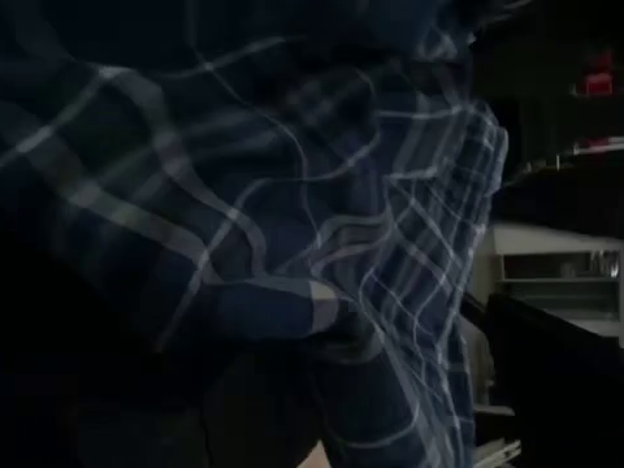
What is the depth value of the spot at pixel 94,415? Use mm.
40 mm
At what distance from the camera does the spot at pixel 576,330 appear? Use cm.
7.6 cm
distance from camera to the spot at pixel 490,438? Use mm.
492 mm
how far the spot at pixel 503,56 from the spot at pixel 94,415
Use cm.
18.7 cm
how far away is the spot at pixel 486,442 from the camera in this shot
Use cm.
49.1 cm
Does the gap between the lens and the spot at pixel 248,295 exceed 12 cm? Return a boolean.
false
